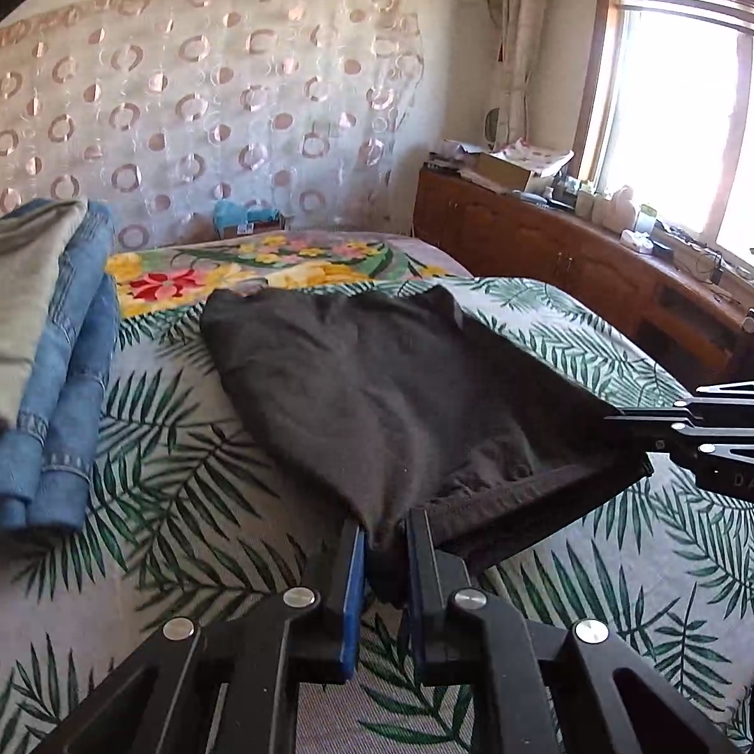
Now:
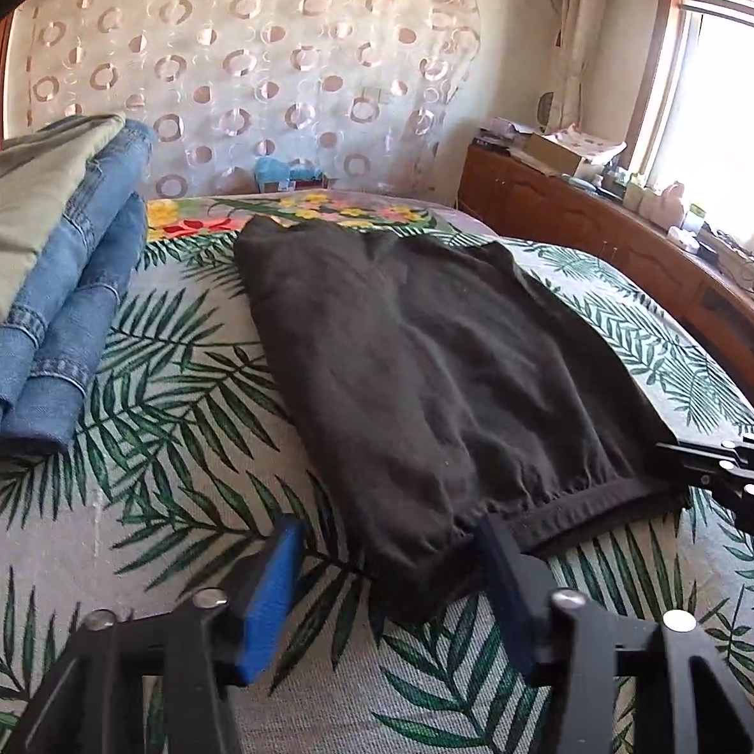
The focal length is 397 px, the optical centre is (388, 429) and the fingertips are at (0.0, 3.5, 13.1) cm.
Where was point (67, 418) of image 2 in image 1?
[78, 505]
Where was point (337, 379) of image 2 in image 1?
[305, 440]
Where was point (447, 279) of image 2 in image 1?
[395, 332]
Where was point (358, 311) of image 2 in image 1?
[317, 374]
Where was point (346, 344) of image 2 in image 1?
[310, 406]
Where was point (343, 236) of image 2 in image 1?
[297, 302]
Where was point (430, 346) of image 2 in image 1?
[386, 397]
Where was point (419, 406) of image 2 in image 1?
[382, 457]
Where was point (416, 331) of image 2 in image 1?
[371, 385]
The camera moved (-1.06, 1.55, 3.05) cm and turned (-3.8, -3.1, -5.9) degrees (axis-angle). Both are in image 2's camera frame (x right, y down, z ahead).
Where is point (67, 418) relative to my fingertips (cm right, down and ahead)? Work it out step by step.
In image 1: (78, 505)
Lens distortion: too large to triangulate
Estimated depth ~ 12.2 cm
Right of the camera ~ -13.1 cm
Down from the camera ~ -0.4 cm
From the fingertips = (right, down, depth) - fingertips = (-13.1, -0.4, 12.2) - (0.0, 3.5, 13.1) = (-13.1, -3.9, -0.9) cm
Would the fingertips close on that exact spot? no
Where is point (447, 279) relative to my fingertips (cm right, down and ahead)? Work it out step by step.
In image 1: (395, 332)
Lens distortion: too large to triangulate
Estimated depth ~ 24.6 cm
Right of the camera ~ 3.9 cm
Down from the camera ~ -9.9 cm
From the fingertips = (right, down, depth) - fingertips = (3.9, -9.9, 24.6) - (0.0, 3.5, 13.1) = (3.9, -13.4, 11.5) cm
Would the fingertips close on that exact spot? no
